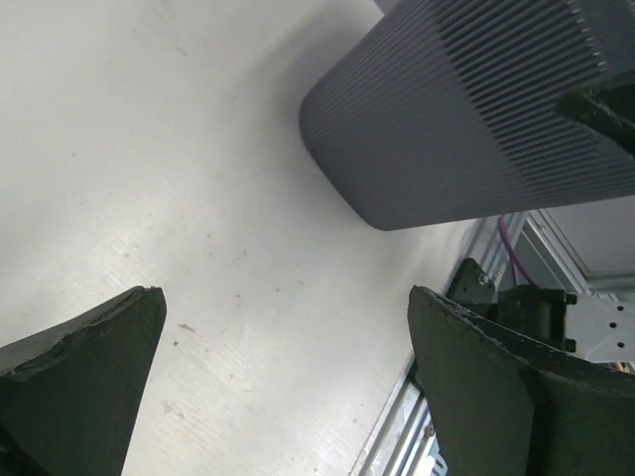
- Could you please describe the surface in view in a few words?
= A white, speckled, worn tabletop
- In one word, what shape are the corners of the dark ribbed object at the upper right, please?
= Rounded
- Can you tell how far the container at pixel (455, 120) is from the camera? Use m. Digits only.
= 0.346
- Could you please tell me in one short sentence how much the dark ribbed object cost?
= I'm sorry, but I can't tell its price from the photo.
